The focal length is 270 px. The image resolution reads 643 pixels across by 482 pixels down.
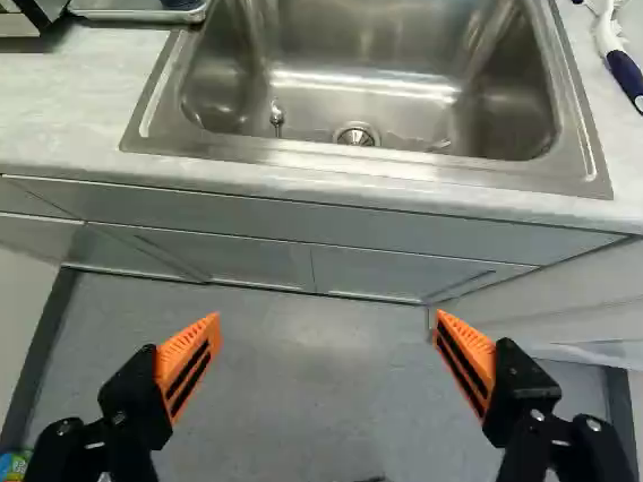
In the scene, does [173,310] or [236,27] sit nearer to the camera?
[236,27]

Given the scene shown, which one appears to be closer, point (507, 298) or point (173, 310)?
point (507, 298)

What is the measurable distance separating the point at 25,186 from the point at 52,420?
104.9cm

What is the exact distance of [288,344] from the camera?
103.7 centimetres

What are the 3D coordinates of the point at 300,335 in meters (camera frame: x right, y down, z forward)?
(-0.083, 0.373, 1.050)

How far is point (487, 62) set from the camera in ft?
1.819

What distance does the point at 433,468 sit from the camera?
35.25 inches

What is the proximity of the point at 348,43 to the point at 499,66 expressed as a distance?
31.0 centimetres

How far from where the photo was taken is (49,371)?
987mm

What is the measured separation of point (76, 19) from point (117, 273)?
919mm

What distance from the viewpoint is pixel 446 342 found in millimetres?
159

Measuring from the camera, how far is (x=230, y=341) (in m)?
1.038

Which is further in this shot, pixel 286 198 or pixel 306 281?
pixel 306 281

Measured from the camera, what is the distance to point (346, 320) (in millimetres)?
1073

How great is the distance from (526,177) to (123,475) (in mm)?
433

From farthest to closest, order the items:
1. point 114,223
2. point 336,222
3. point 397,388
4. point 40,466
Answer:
point 397,388
point 114,223
point 336,222
point 40,466

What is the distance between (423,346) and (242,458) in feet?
2.536

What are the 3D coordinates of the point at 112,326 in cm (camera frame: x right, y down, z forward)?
(-82.0, 33.7, 105.0)

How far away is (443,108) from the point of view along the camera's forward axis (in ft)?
2.085

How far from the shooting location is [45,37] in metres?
0.433

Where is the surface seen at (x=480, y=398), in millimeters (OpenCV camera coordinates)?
(74, 74, 121)

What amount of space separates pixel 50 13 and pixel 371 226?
569 mm

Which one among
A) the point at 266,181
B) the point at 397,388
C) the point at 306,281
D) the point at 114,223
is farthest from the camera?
the point at 397,388
